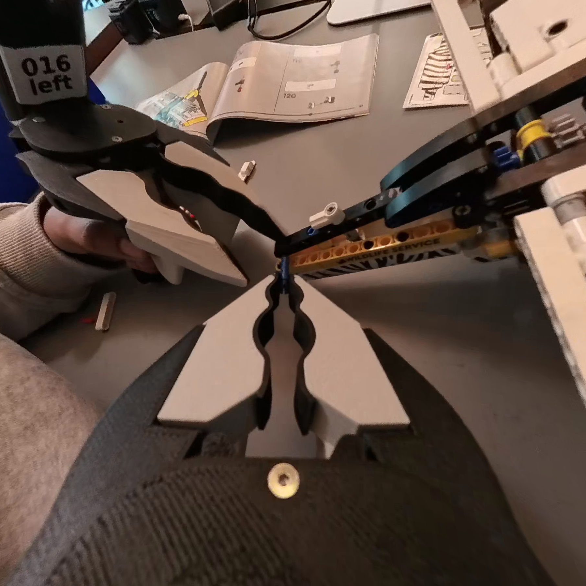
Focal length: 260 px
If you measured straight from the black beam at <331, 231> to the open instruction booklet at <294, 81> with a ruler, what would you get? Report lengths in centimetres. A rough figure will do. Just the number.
25

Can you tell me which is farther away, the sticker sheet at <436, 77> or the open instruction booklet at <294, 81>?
open instruction booklet

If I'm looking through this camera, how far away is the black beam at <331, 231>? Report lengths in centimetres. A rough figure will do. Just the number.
14

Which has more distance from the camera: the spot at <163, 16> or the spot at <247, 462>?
spot at <163, 16>

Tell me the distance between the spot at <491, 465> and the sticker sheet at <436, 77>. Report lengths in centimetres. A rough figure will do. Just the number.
30

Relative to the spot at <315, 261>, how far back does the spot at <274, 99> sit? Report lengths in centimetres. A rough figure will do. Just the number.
13

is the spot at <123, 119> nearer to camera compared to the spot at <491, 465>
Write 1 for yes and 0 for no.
0

